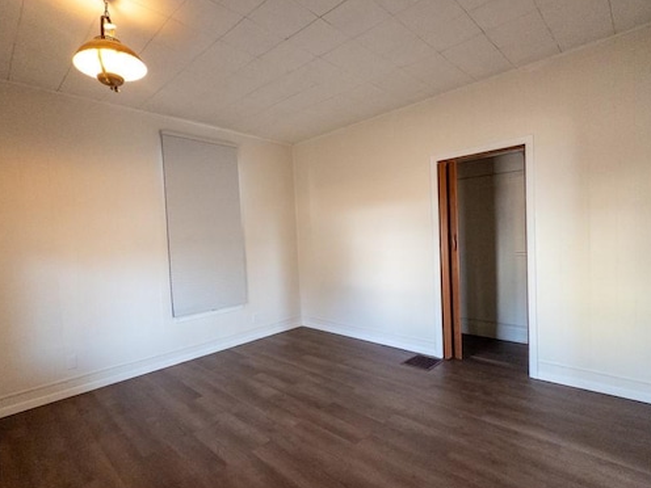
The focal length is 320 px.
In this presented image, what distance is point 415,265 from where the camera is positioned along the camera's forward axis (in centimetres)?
391

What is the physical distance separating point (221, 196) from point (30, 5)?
2523 mm

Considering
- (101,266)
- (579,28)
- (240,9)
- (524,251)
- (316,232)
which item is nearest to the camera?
(240,9)

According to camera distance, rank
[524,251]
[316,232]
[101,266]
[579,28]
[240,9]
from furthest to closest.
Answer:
1. [316,232]
2. [524,251]
3. [101,266]
4. [579,28]
5. [240,9]

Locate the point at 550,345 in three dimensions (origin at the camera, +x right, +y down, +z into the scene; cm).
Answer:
(208, 95, 301)

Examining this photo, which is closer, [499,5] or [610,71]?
[499,5]

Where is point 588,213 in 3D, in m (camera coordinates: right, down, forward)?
(2.23, -0.26, 2.79)

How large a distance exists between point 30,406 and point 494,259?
542 centimetres

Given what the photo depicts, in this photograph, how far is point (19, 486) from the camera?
6.34 feet

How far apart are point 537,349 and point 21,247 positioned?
4876 millimetres

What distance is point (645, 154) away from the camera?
8.36 ft

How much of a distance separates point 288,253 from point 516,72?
3698mm

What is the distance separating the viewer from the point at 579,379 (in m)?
2.87

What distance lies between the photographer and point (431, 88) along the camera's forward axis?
3.47 metres

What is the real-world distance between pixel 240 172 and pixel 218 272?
4.77 ft

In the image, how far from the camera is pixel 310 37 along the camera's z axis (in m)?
2.47

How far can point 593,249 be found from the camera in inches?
109

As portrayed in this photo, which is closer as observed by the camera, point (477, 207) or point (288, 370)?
point (288, 370)

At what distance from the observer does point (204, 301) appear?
163 inches

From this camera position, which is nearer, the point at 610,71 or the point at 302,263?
the point at 610,71

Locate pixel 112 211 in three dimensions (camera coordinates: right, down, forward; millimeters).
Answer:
(-2293, -339, 3429)

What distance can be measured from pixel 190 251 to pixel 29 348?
1.75 meters

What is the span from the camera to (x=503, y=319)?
4.37 m
